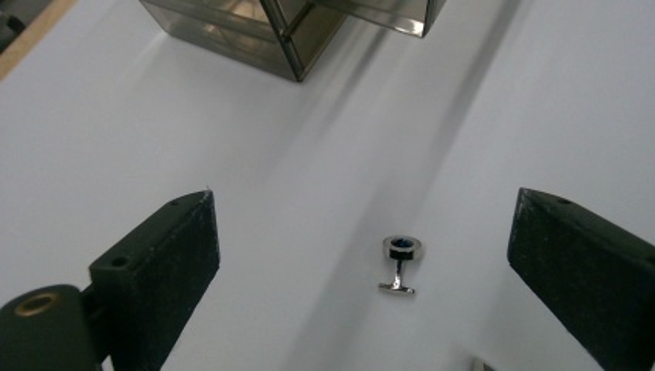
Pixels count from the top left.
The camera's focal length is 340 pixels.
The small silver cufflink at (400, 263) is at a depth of one hundred sixty-seven millimetres.
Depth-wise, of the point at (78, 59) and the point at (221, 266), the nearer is the point at (221, 266).
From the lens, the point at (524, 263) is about eighty-nine millimetres away.
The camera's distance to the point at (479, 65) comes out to one hundred ninety-nine millimetres.
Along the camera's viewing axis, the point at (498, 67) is one hundred ninety-six millimetres out.
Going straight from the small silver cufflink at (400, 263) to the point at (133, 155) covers one hundred ninety-one millimetres.
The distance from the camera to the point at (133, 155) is two hundred thirty millimetres.
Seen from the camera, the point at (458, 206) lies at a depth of one hundred seventy-two millimetres.
